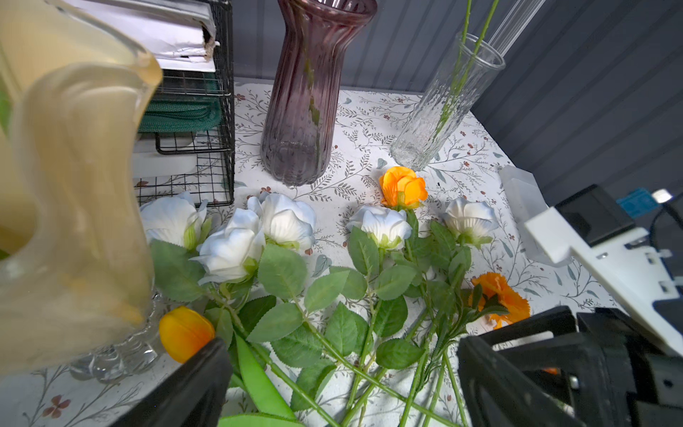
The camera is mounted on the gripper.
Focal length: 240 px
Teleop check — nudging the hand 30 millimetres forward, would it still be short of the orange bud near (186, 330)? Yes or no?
Yes.
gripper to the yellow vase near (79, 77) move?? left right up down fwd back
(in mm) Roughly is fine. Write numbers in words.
Left seventy-three millimetres, up ninety millimetres and forward thirteen millimetres.
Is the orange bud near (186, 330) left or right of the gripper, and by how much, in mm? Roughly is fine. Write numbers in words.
Left one hundred thirty millimetres.
